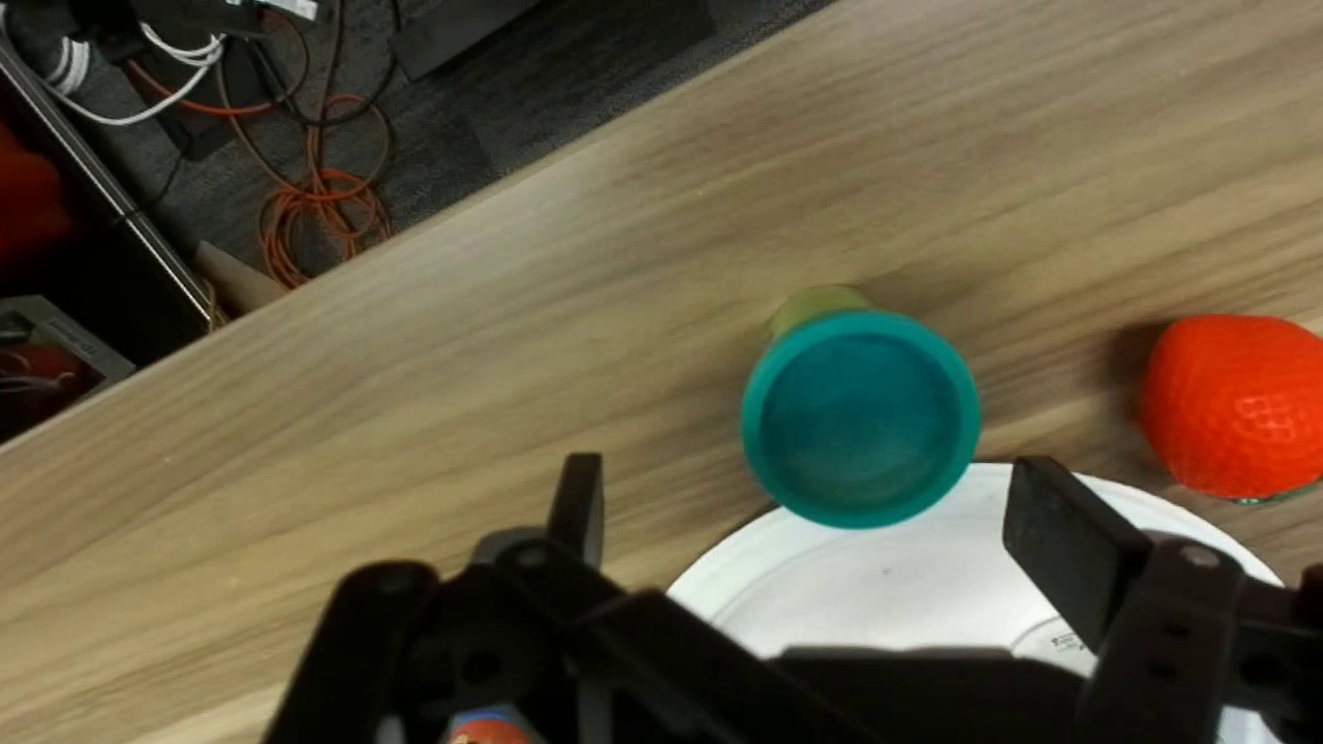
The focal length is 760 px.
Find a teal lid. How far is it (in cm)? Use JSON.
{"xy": [861, 396], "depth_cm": 16.8}
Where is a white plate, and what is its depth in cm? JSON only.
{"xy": [912, 585], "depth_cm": 23.9}
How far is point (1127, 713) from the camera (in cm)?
7.5
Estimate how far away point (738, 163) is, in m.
0.200
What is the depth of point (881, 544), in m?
0.233
